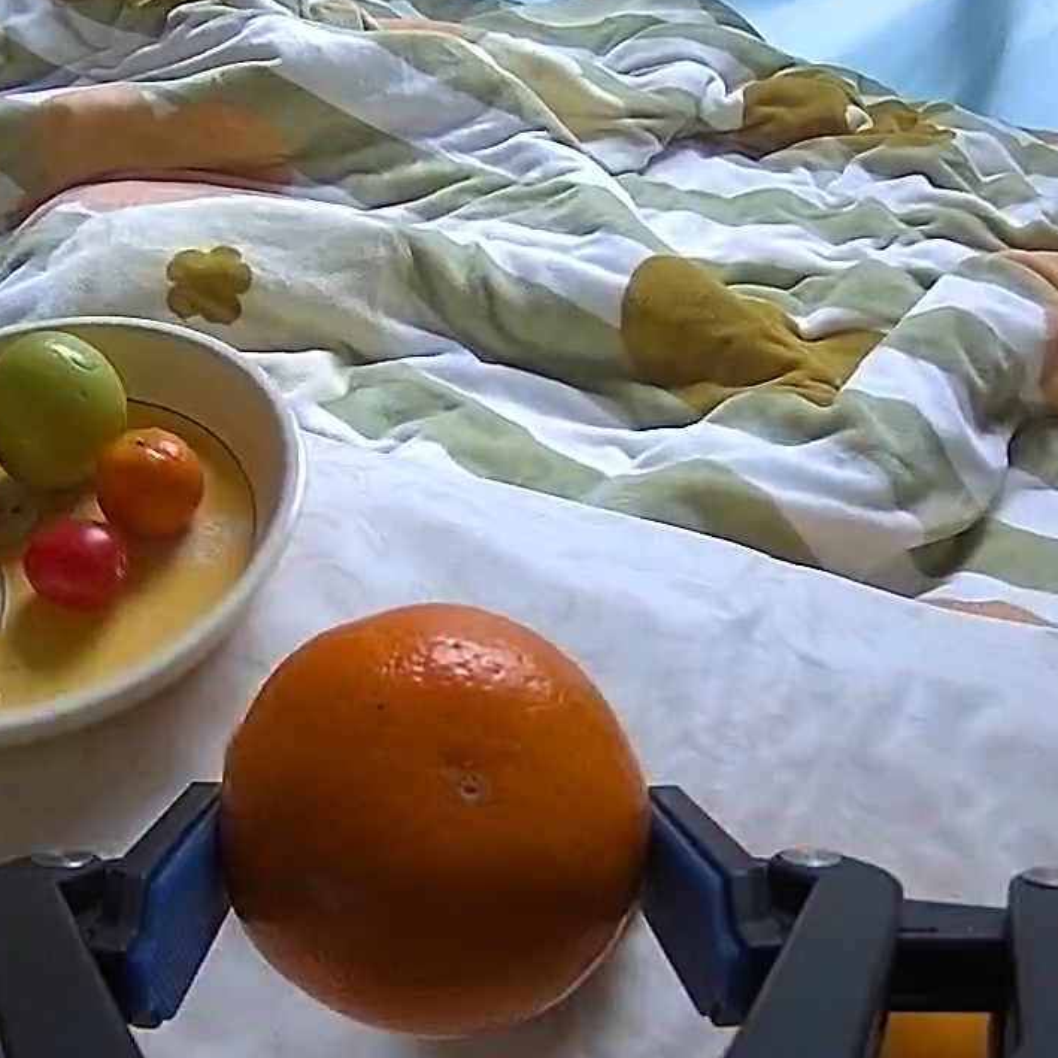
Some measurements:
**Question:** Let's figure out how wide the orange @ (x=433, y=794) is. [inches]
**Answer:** Approx. 1.9 inches.

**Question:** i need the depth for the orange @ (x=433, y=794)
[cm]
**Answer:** Approx. 11.6 centimetres.

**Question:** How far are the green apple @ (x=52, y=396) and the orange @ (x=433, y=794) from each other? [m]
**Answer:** Approx. 0.282 metres.

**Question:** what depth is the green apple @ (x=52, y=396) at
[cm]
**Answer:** Approx. 35.7 centimetres.

